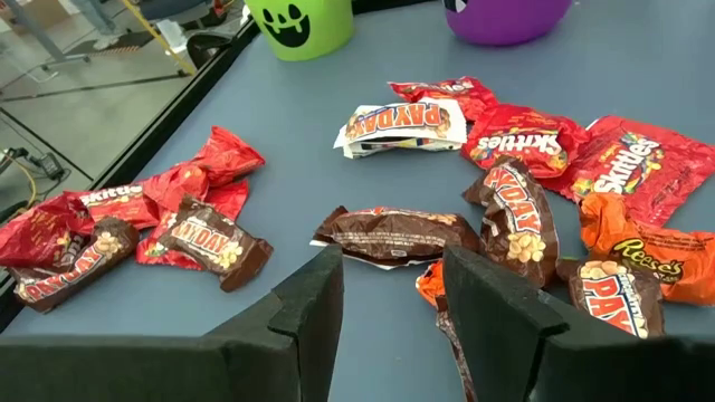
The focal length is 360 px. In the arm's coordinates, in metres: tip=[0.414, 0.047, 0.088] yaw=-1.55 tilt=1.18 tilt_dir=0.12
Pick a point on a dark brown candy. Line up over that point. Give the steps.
Dark brown candy: pixel (520, 238)
Spot straight below the gripper: (426, 381)
Gap right in the image ≈ 0.055 m
Gap up in the image ≈ 0.050 m
Image right, in the arm's axes = (cos(yaw), sin(yaw)) = (cos(-1.55), sin(-1.55)) = (0.021, -1.000)
Image up, in the arm's axes = (-sin(yaw), cos(yaw)) = (1.000, 0.021)
Move = gap right × image right + gap up × image up = 0.055 × (0.021, -1.000) + 0.050 × (1.000, 0.021) = (0.051, -0.054) m
New position = tip + move = (0.414, 0.047) + (0.051, -0.054) = (0.465, -0.007) m
Distance to move = √(0.051² + (-0.054)²) = 0.074 m
Lined up before the move (within 0.02 m)? 0.074 ≥ 0.02, so no
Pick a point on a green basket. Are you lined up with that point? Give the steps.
Green basket: pixel (306, 26)
Spot straight below the gripper: (426, 381)
Gap right in the image ≈ -0.079 m
Gap up in the image ≈ 0.371 m
Image right, in the arm's axes = (cos(yaw), sin(yaw)) = (cos(-1.55), sin(-1.55)) = (0.021, -1.000)
Image up, in the arm's axes = (-sin(yaw), cos(yaw)) = (1.000, 0.021)
Move = gap right × image right + gap up × image up = -0.079 × (0.021, -1.000) + 0.371 × (1.000, 0.021) = (0.369, 0.087) m
New position = tip + move = (0.414, 0.047) + (0.369, 0.087) = (0.783, 0.134) m
Distance to move = √(0.369² + 0.087²) = 0.379 m
Lined up (within 0.02 m)? 0.379 ≥ 0.02, so no
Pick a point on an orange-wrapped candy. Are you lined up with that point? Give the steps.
Orange-wrapped candy: pixel (674, 252)
Spot straight below the gripper: (426, 381)
Gap right in the image ≈ 0.122 m
Gap up in the image ≈ 0.038 m
Image right, in the arm's axes = (cos(yaw), sin(yaw)) = (cos(-1.55), sin(-1.55)) = (0.021, -1.000)
Image up, in the arm's axes = (-sin(yaw), cos(yaw)) = (1.000, 0.021)
Move = gap right × image right + gap up × image up = 0.122 × (0.021, -1.000) + 0.038 × (1.000, 0.021) = (0.041, -0.121) m
New position = tip + move = (0.414, 0.047) + (0.041, -0.121) = (0.455, -0.074) m
Distance to move = √(0.041² + (-0.121)²) = 0.128 m
Lined up (within 0.02 m)? 0.128 ≥ 0.02, so no
